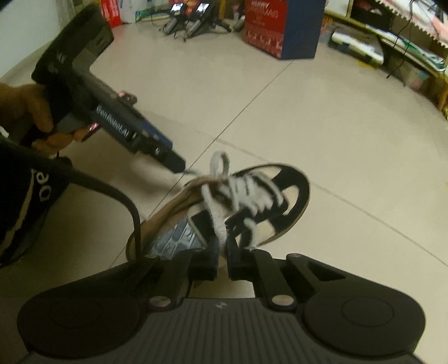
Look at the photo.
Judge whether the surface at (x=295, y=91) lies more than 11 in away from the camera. yes
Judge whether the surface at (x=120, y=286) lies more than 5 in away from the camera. no
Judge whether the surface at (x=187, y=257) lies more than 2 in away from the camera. yes
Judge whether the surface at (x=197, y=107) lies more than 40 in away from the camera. no
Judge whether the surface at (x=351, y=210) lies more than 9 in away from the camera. yes
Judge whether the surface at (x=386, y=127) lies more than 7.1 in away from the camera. yes
